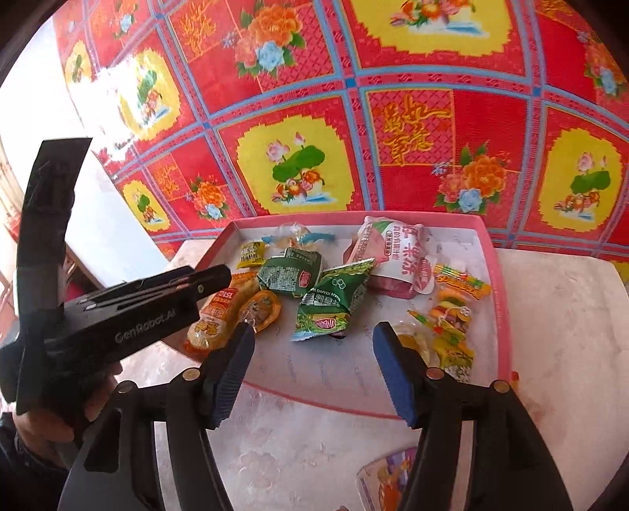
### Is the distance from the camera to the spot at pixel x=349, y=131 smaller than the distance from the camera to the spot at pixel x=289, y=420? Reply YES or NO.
NO.

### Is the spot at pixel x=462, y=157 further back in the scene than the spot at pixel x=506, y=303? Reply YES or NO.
YES.

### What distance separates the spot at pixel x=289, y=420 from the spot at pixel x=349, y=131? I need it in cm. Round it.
22cm.

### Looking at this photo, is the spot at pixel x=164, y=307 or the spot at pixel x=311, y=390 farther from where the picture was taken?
The spot at pixel x=311, y=390.

